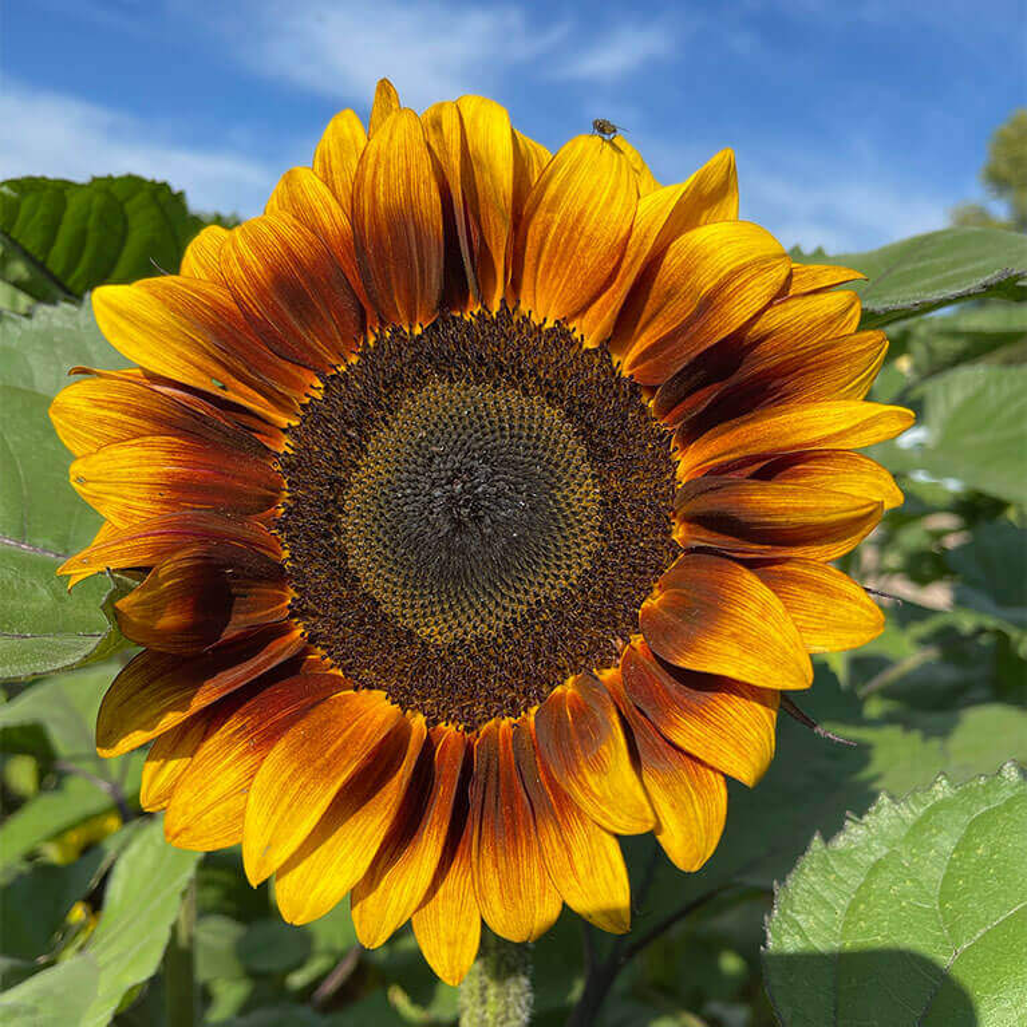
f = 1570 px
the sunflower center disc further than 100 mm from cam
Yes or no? yes
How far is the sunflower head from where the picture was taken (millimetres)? 273
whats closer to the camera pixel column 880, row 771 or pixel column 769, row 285 pixel column 769, row 285
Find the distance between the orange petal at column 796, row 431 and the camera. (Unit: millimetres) 248
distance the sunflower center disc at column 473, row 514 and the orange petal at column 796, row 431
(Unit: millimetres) 58
